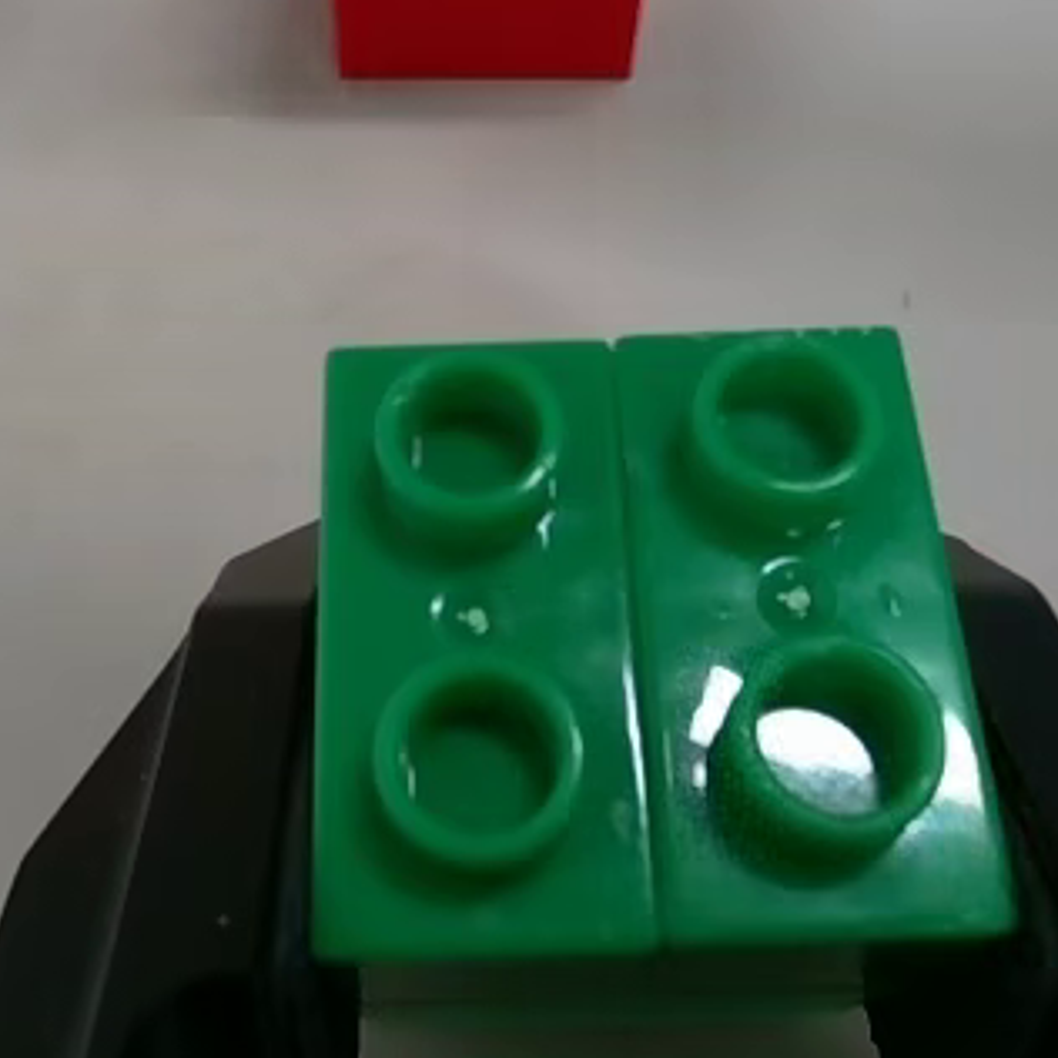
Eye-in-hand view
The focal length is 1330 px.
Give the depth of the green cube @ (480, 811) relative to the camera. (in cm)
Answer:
6.6
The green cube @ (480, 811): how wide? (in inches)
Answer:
0.6
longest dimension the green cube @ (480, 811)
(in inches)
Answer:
1.3
